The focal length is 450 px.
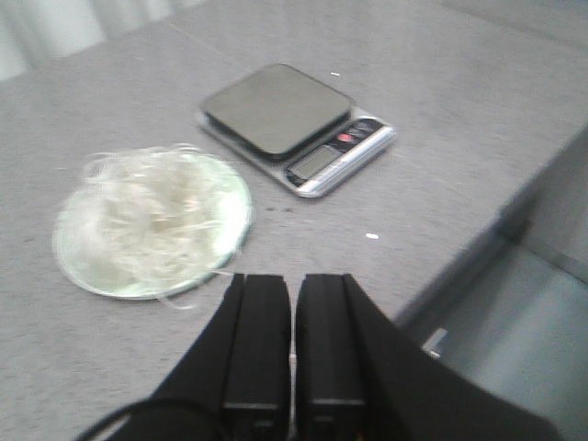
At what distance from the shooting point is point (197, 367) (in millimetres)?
77

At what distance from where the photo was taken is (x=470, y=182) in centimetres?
46.5

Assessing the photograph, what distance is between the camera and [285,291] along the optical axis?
0.107 metres

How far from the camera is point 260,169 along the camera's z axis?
1.631ft

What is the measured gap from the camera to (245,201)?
43.9 centimetres

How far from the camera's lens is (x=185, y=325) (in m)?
0.373

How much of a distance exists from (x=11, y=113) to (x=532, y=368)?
117.2cm

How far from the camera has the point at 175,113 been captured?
58.7 cm

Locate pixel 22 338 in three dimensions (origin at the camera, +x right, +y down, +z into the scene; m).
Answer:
(-0.225, 0.114, 0.375)

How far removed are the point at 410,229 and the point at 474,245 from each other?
2.37 inches

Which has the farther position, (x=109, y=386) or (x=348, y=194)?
(x=348, y=194)

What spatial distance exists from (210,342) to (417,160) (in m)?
0.443

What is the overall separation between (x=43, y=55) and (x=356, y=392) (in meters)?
0.797

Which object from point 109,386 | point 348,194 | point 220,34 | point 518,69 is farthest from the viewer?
point 220,34

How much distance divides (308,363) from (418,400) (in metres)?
0.024

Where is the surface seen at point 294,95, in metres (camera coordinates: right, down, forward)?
(0.000, -0.125, 0.535)

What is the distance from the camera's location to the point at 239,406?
2.83 inches

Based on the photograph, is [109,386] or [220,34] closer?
[109,386]

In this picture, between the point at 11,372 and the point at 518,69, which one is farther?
the point at 518,69

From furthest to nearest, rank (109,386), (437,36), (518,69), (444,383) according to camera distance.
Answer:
1. (437,36)
2. (518,69)
3. (109,386)
4. (444,383)

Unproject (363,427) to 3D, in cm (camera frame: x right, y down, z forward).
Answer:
(1.2, 3.9, 7.8)

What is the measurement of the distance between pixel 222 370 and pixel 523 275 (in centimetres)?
134.8

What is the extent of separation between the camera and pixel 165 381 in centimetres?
7.3
